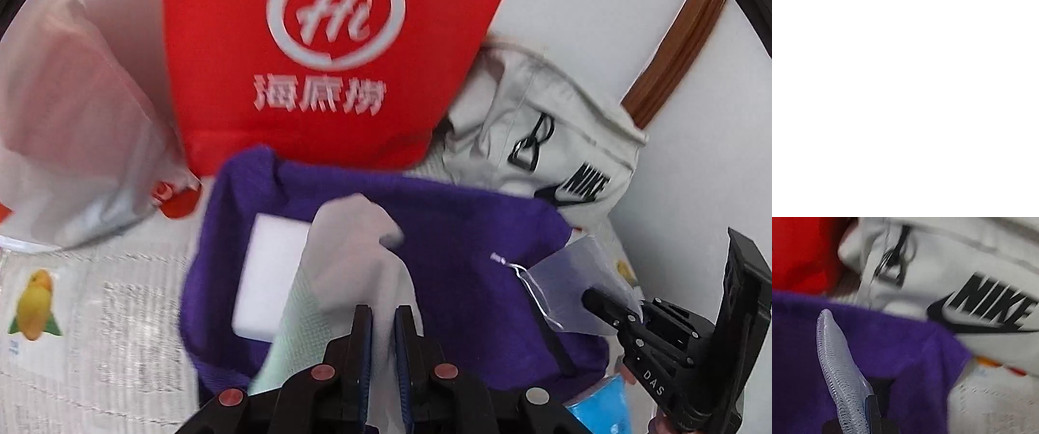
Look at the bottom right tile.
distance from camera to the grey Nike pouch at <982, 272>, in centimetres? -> 20.1 centimetres
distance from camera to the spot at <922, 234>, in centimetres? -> 20.1 centimetres
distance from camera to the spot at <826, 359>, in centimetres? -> 10.8 centimetres
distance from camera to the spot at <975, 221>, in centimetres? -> 19.3 centimetres
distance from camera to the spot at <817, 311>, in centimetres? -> 24.1 centimetres
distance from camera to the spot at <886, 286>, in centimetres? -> 22.9 centimetres
